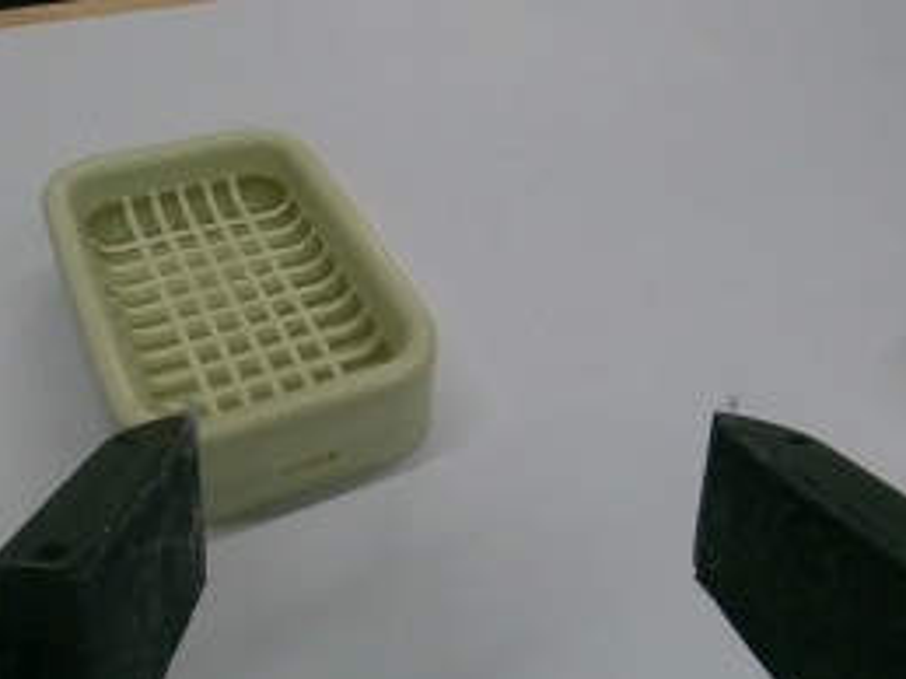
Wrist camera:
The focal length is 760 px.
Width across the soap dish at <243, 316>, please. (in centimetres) 8.4 centimetres
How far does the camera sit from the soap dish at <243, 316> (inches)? 8.5 inches
